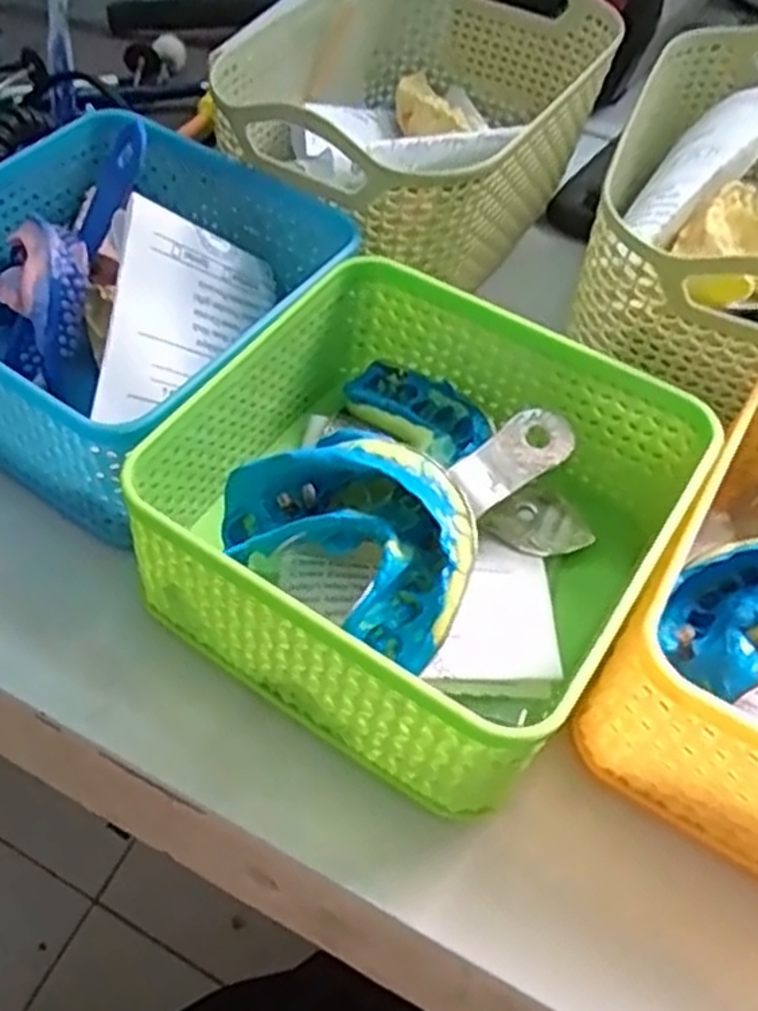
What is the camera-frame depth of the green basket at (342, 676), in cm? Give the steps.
Edges: (138, 445), (581, 699)
Real span across the line of sight ≈ 15.6 cm
Span in pixels = sqrt((581 - 138)^2 + (699 - 445)^2) = 511 px
Focal length ≈ 890 px
Depth = focal length * real span / span in pixels = 890 * 15.6 / 511 = 27.2 cm
